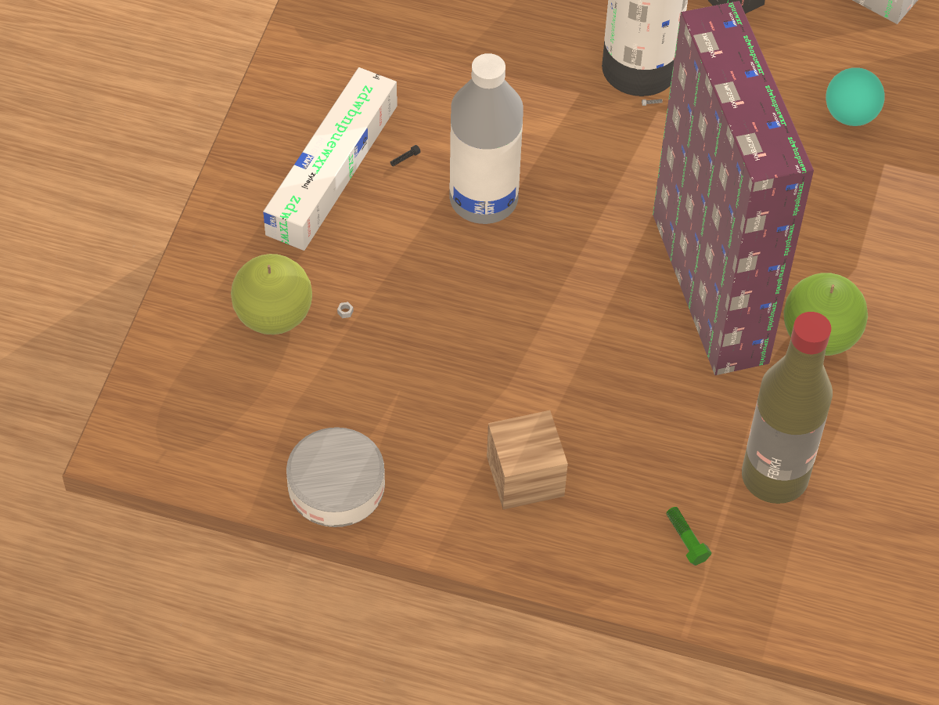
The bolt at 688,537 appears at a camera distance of 1.95 m.
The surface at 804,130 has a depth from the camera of 2.23 m.
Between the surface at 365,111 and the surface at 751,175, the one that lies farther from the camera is the surface at 365,111.
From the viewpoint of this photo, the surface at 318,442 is 1.98 m away.
